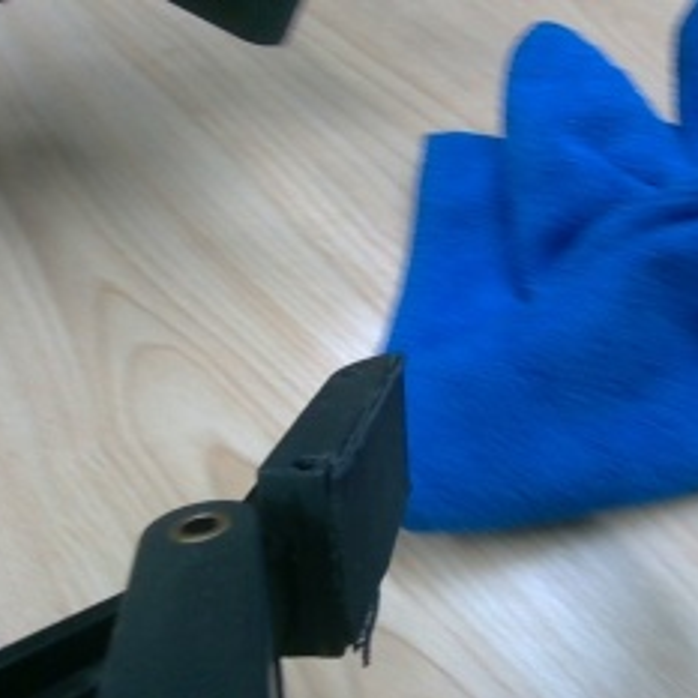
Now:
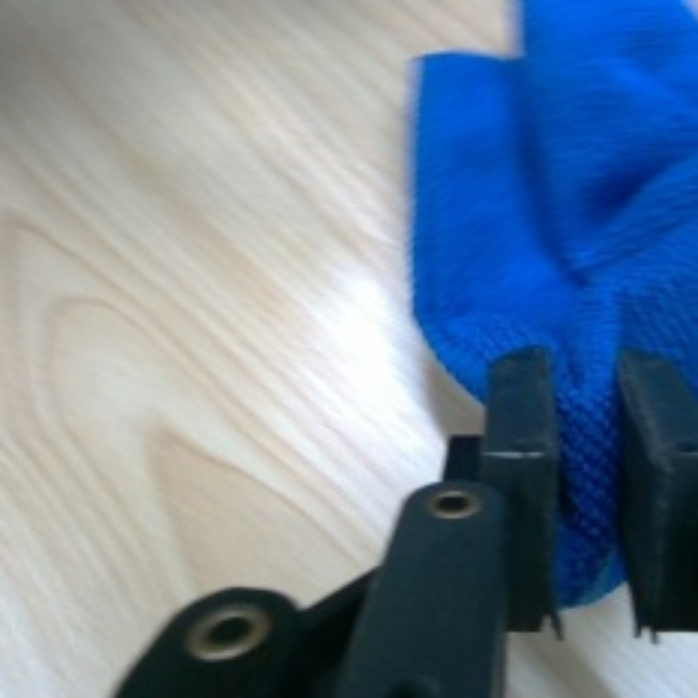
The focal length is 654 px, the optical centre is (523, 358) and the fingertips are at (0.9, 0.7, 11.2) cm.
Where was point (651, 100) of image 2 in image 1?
[592, 168]
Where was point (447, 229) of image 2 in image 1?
[432, 270]
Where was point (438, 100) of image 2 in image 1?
[438, 169]
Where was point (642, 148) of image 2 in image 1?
[584, 205]
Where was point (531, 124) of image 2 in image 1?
[505, 188]
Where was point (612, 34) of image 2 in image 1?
[570, 118]
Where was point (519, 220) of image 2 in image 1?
[492, 262]
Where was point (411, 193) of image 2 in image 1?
[410, 249]
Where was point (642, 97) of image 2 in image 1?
[586, 165]
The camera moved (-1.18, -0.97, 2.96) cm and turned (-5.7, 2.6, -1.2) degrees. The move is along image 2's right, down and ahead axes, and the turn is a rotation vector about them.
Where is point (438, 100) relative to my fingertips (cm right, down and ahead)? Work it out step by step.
Match in image 1: (438, 169)
Lens distortion: small
With the camera's turn undone = (438, 169) rotated by (5.7, -2.6, 1.2) degrees = (409, 92)
Shift in x = 409 − 438 = -29 px
Pixels from centre = 409 − 523 = -114 px
Depth = (focal length × move right − pixels from centre × move ahead) / shift = (654 × (-1.18) − (-114) × 2.96) / (-29) = (-771.72 − (-337.44)) / (-29) = -434.28 / (-29) = 15.0 cm
Right of the camera = (x − centre x) × depth / focal length = (438 − 523) × 15.0 / 654 = -1.9 cm
Down from the camera = (y − centre y) × depth / focal length = (100 − 358) × 15.0 / 654 = -5.9 cm
Offset = (right, down, depth) − fingertips = (-1.9, -5.9, 15.0) − (0.9, 0.7, 11.2) = (-2.8, -6.6, 3.8) cm
Would closing now pinch that exact spot? no
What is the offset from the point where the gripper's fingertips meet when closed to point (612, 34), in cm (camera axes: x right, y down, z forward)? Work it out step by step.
Match in image 1: (570, 118)
Lens distortion: small
With the camera's turn undone = (570, 118) rotated by (5.7, -2.6, 1.2) degrees = (548, 43)
Shift in x = 548 − 612 = -64 px
Pixels from centre = 548 − 523 = 25 px
Depth = (focal length × move right − pixels from centre × move ahead) / shift = (654 × (-1.18) − 25 × 2.96) / (-64) = (-771.72 − 74) / (-64) = -845.72 / (-64) = 13.2 cm
Right of the camera = (x − centre x) × depth / focal length = (612 − 523) × 13.2 / 654 = 1.8 cm
Down from the camera = (y − centre y) × depth / focal length = (34 − 358) × 13.2 / 654 = -6.5 cm
Offset = (right, down, depth) − fingertips = (1.8, -6.5, 13.2) − (0.9, 0.7, 11.2) = (0.9, -7.2, 2.0) cm
Would closing now pinch that exact spot? no
